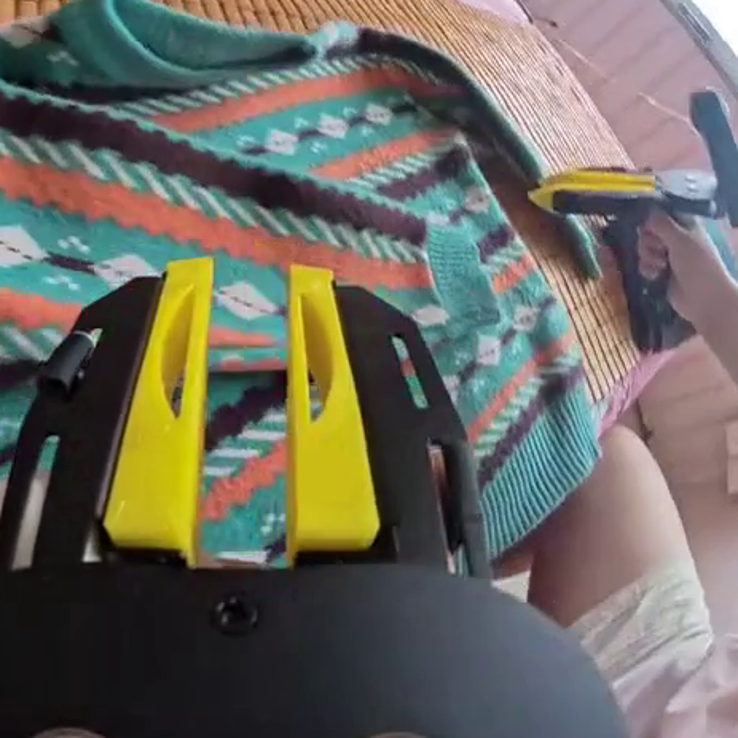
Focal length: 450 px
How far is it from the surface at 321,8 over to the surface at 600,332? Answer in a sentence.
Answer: It's about 0.633 m.
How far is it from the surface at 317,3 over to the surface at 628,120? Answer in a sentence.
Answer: It's about 1.555 m.
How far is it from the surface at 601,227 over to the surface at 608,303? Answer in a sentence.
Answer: It's about 0.181 m.
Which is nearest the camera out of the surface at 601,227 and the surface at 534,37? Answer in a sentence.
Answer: The surface at 601,227 is in front.
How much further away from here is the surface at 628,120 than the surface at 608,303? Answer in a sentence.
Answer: The gap is 0.805 m.
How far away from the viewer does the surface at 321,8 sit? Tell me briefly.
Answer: Estimated at 0.513 m.
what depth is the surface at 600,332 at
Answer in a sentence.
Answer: It's about 0.642 m away.
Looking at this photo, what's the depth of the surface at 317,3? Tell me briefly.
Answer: 0.513 m from the camera.
